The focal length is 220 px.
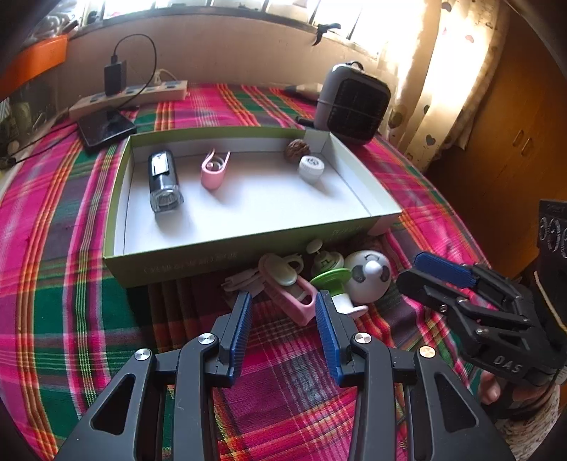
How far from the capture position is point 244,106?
0.34 metres

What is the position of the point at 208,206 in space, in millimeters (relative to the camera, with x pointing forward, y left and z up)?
(173, 63, 29)

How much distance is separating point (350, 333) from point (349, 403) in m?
0.07

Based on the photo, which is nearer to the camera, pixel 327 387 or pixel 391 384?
pixel 391 384

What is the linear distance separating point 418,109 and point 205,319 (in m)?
0.93

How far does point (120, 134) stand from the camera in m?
0.20

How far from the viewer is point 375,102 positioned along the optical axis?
0.906 ft

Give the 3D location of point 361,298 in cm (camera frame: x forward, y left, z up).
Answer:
(14.8, -5.7, -4.2)

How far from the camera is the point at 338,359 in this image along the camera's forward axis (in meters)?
0.07

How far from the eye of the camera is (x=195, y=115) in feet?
0.90

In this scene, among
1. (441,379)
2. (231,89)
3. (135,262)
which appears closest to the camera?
(441,379)

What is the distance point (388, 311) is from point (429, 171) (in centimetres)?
102.2

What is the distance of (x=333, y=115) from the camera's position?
0.959 ft

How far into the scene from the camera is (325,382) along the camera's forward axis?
11.5 cm

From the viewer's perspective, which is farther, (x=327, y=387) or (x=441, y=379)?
(x=327, y=387)

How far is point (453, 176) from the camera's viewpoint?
75.9 cm

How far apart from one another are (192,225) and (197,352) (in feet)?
0.36

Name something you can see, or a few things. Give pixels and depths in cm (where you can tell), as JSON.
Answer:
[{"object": "white panda-face ball", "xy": [369, 280], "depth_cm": 14.7}, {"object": "shallow cardboard box lid", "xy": [369, 199], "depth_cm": 22.3}, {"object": "plaid tablecloth", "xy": [53, 284]}, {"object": "pink silicone holder", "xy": [296, 296], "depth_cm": 12.8}]
